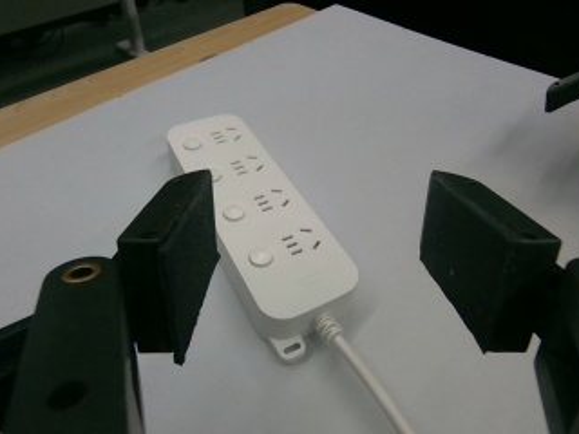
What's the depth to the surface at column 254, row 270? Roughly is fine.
239 mm
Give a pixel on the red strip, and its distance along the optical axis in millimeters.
not in the image
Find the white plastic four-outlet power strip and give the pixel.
column 261, row 237
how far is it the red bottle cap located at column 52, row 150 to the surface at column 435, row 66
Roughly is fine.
not in the image
